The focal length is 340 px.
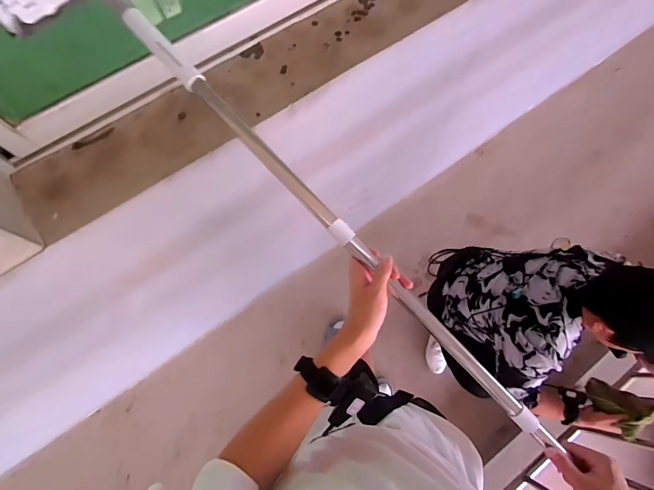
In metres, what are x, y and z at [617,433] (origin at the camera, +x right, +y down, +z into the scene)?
(0.868, 0.565, 0.989)

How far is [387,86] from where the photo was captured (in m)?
0.897

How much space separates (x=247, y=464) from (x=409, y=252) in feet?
4.352

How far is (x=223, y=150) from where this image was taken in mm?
713

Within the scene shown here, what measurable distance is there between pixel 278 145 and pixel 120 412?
1.469 meters

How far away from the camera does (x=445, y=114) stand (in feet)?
4.220

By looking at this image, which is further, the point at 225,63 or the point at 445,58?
the point at 445,58

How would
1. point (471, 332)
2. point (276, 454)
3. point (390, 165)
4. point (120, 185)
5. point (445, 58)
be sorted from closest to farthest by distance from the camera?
point (276, 454) → point (120, 185) → point (445, 58) → point (471, 332) → point (390, 165)

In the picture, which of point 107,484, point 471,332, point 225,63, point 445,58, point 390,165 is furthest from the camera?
point 107,484

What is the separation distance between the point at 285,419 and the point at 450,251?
90.9 cm

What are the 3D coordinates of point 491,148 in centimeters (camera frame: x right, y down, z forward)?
(88.0, -51.7, 180.6)

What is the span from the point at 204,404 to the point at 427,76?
4.998 ft

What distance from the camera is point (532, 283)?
93.9 centimetres

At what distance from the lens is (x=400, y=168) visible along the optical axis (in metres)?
1.389

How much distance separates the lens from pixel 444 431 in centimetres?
59.5

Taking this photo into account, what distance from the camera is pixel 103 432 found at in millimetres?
1505

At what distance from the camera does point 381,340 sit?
1474 mm

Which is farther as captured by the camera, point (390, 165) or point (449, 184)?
point (449, 184)

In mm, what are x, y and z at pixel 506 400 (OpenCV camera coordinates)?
(248, 215, 461)

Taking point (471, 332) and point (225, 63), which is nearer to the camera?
point (225, 63)

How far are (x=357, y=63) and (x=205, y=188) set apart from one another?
17.75 inches

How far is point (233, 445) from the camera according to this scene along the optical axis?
40.0 centimetres

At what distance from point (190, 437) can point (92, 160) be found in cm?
124.6
